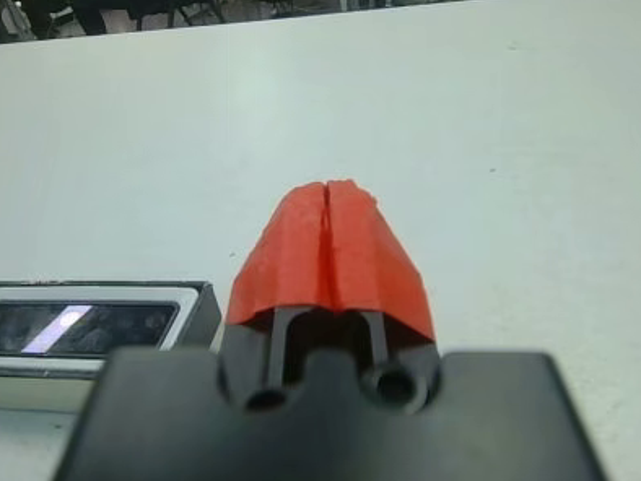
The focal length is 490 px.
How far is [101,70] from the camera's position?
55.2 centimetres

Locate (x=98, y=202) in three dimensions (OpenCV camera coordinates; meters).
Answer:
(-0.137, -0.024, 0.301)

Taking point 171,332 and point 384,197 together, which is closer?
point 171,332

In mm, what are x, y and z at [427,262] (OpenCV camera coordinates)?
(47, 10, 215)

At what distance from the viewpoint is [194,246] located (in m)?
0.250

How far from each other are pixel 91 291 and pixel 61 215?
119 millimetres

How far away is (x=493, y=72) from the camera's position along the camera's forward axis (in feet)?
1.275

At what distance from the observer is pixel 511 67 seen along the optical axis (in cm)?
39.0

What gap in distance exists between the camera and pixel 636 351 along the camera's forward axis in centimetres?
16.4

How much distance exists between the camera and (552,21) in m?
0.474

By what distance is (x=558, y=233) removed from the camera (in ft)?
0.717

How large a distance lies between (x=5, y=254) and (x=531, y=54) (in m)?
0.414

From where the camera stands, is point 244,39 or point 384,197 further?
point 244,39

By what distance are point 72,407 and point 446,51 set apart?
0.411 metres

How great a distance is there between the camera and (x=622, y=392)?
153 millimetres

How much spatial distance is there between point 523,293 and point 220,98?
1.054ft

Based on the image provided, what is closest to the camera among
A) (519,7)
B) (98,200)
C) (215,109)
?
(98,200)

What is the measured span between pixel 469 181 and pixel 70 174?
0.266 m

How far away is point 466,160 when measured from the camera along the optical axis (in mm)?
282

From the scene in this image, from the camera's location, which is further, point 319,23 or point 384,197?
point 319,23

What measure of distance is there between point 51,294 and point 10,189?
0.177 meters

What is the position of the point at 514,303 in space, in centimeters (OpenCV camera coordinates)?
(7.6, 2.4, 18.9)

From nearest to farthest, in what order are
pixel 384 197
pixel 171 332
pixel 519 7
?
1. pixel 171 332
2. pixel 384 197
3. pixel 519 7
